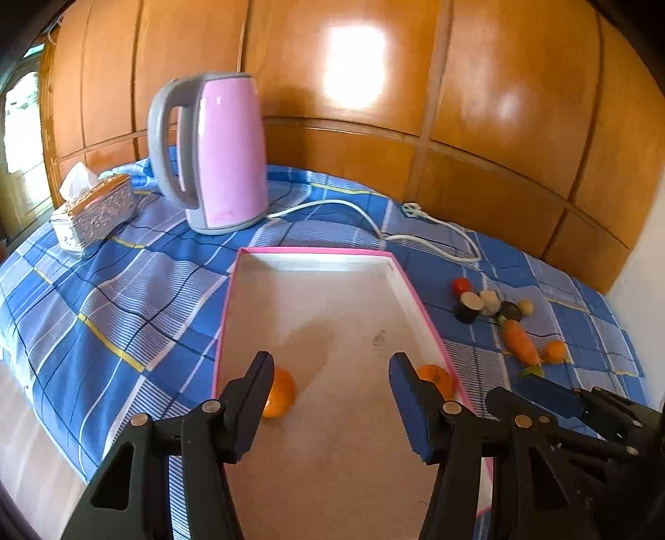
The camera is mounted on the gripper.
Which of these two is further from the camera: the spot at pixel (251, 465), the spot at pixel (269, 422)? spot at pixel (269, 422)
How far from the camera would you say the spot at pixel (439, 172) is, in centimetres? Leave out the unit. 43.2
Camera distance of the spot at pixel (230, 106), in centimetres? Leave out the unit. 24.8
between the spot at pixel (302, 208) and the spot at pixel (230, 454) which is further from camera spot at pixel (302, 208)
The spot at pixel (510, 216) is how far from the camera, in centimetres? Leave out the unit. 44.0
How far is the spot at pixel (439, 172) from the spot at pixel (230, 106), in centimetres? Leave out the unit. 38.9
